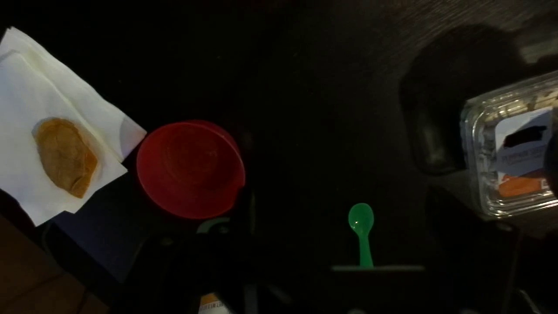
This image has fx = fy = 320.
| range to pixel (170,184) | 391 mm |
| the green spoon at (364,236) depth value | 430 mm |
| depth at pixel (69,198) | 421 mm |
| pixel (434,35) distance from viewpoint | 327 mm |
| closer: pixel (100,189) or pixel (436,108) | pixel (436,108) |
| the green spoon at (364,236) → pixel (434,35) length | 256 mm |
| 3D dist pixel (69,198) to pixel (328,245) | 352 mm |
